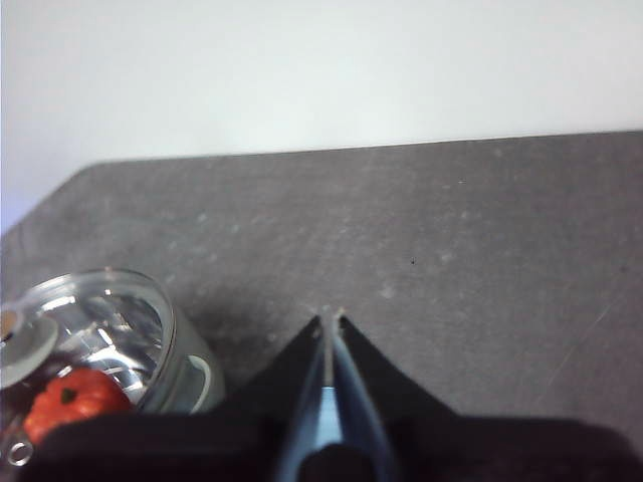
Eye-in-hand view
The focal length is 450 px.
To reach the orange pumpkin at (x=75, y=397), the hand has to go left.
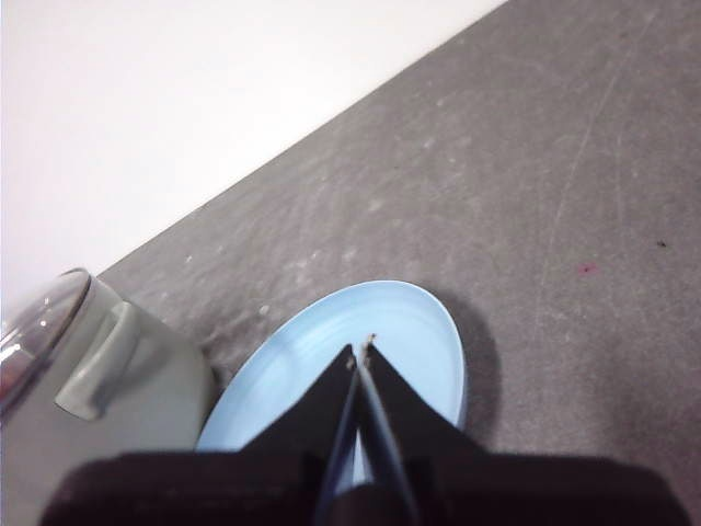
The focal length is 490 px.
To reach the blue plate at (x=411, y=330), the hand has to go right.
